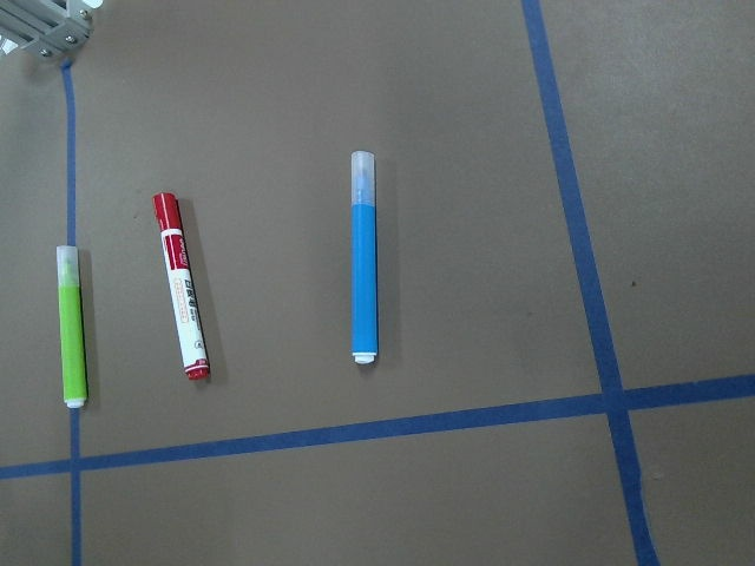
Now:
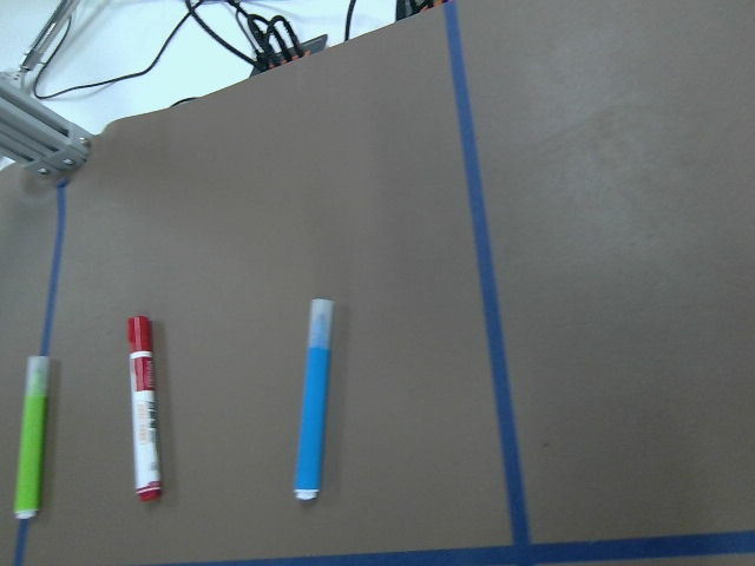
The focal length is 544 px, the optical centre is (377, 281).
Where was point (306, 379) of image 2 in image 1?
[353, 239]
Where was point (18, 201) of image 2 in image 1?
[23, 89]
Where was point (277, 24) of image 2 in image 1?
out of view
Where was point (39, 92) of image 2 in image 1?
out of view
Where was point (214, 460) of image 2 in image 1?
[261, 333]
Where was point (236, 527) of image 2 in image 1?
[292, 398]
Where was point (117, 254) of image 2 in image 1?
[134, 131]
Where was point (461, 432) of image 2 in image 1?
[534, 277]
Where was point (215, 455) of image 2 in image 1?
[262, 329]
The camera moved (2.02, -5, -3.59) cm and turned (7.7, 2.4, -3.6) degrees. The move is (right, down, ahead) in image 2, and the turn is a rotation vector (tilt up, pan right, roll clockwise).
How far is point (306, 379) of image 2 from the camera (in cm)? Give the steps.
Match in image 1: (353, 239)
Lens distortion: small
Corrected for the turn = (353, 239) rotated by (-7.7, -2.4, 3.6) degrees = (331, 310)
Disparity in y = 310 - 379 = -69 px
Pixels from centre = 310 - 281 = 29 px
Depth = (focal length * move down - pixels from centre * move ahead) / disparity = (544 * (-5) - 29 * (-3.59)) / (-69) = (-2720 - (-104.11)) / (-69) = -2615.89 / (-69) = 37.9 cm
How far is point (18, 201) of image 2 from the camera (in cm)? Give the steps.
Match in image 1: (23, 89)
Lens distortion: small
Corrected for the turn = (23, 89) rotated by (-7.7, -2.4, 3.6) degrees = (15, 142)
Disparity in y = 142 - 201 = -59 px
Pixels from centre = 142 - 281 = -139 px
Depth = (focal length * move down - pixels from centre * move ahead) / disparity = (544 * (-5) - (-139) * (-3.59)) / (-59) = (-2720 - 499.01) / (-59) = -3219.01 / (-59) = 54.6 cm
